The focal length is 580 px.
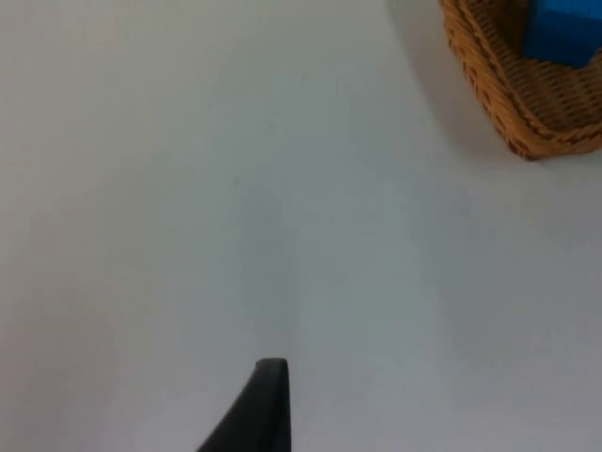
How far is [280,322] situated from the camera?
0.386 metres

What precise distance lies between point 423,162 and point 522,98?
89 millimetres

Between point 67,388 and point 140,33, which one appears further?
point 140,33

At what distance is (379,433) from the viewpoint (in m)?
0.361

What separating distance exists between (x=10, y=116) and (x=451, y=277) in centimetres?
34.7

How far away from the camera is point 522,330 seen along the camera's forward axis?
1.266ft

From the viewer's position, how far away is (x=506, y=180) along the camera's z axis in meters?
0.426

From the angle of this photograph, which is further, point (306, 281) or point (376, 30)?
point (376, 30)

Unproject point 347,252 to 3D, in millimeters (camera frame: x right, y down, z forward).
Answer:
(30, 12, 404)

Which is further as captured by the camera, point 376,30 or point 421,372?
point 376,30

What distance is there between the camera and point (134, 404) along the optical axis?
14.39 inches

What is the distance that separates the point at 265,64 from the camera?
462mm

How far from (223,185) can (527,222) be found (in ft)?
0.722

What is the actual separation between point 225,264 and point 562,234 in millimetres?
238

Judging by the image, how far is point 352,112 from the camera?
0.447 metres

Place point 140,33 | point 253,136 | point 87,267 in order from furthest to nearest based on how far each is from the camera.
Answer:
1. point 140,33
2. point 253,136
3. point 87,267

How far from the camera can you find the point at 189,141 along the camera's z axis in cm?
43.5

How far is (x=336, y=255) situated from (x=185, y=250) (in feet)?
0.346

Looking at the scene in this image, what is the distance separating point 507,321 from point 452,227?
0.243 ft

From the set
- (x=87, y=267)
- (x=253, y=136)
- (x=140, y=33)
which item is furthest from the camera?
(x=140, y=33)

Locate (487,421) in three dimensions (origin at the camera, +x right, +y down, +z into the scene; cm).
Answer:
(11.5, 11.6, 36.5)

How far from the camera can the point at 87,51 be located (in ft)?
1.523

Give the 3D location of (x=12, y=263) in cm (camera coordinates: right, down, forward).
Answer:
(-20.0, 1.8, 39.8)
